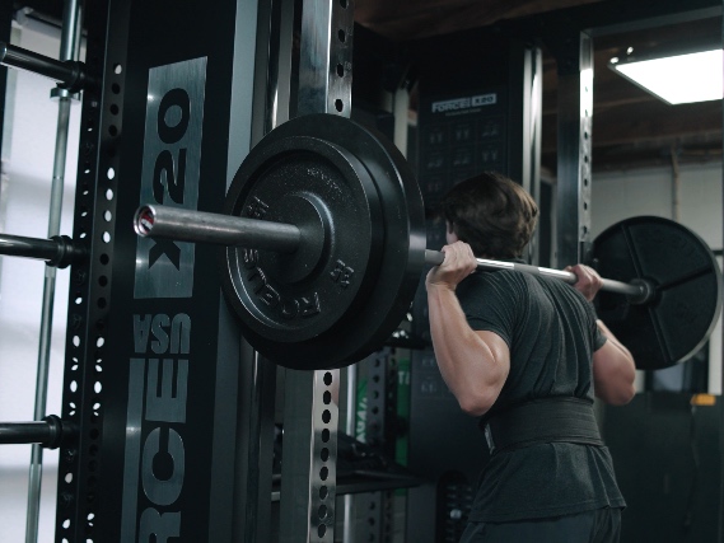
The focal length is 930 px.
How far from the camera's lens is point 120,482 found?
5.80 ft

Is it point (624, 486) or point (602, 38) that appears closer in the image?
point (602, 38)

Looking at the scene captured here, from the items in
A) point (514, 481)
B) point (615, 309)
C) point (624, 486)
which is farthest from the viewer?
point (624, 486)

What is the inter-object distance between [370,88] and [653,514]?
9.52 feet

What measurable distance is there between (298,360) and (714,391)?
439 cm

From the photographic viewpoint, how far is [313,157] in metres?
1.35

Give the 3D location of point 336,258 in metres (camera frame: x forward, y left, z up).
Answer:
(1.33, 0.04, 0.02)

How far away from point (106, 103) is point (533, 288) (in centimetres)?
95

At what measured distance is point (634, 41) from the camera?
3.28 meters

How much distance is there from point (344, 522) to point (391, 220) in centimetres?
243

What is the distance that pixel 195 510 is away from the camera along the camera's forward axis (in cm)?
161

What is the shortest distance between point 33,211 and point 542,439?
1672mm

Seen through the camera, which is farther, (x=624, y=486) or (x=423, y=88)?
(x=624, y=486)

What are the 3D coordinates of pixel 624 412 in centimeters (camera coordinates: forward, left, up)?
(501, -142, -77)

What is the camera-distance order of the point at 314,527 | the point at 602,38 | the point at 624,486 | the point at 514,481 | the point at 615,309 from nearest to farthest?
the point at 314,527
the point at 514,481
the point at 615,309
the point at 602,38
the point at 624,486

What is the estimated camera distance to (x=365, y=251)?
1.28 m

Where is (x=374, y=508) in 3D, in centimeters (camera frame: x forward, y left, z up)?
(310, -4, -79)

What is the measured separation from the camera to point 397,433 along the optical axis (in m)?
3.13

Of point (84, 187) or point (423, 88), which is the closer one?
point (84, 187)

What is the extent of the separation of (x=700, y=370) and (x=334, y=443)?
408 centimetres

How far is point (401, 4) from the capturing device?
2931mm

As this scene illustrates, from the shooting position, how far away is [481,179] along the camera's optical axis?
206 centimetres

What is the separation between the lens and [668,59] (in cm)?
341
